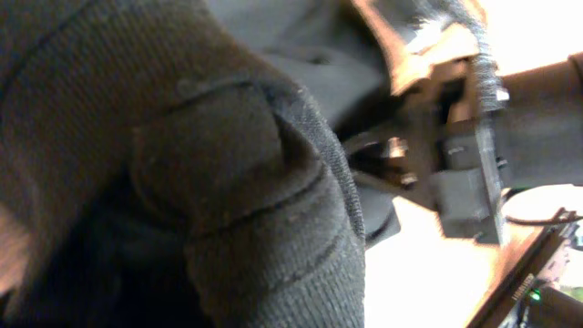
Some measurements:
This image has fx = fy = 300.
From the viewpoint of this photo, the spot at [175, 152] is 3.0 in away.
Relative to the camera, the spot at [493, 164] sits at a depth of 4.8 in.
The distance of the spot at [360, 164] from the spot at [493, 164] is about 3.4 in.
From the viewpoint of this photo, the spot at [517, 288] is 16.0 in away.
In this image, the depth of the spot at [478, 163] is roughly 4.8 in.
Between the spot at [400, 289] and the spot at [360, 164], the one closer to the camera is the spot at [360, 164].
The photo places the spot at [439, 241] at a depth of 12.9 in.
